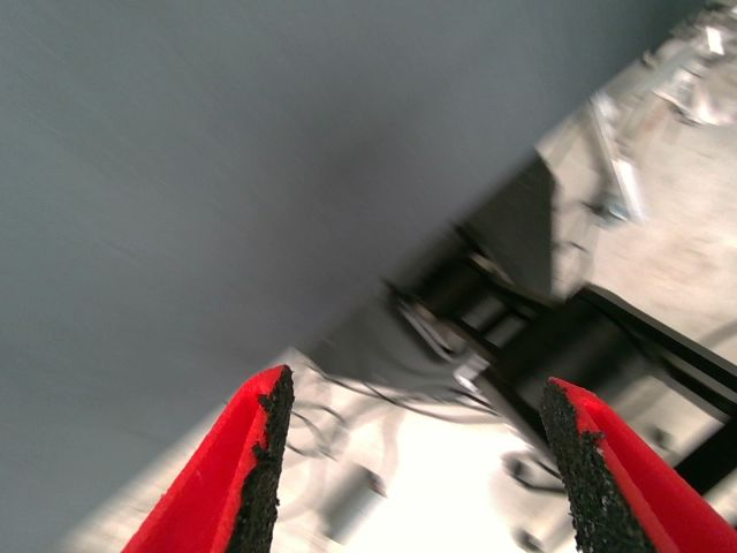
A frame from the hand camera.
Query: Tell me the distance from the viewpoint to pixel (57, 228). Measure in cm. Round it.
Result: approximately 18 cm
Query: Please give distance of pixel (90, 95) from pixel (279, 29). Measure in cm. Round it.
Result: approximately 8 cm
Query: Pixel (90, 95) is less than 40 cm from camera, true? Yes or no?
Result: yes
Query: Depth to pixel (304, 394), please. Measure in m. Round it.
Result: approximately 1.02 m
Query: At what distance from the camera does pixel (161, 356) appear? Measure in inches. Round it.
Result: approximately 8 in
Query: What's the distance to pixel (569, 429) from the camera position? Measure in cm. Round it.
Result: approximately 8 cm
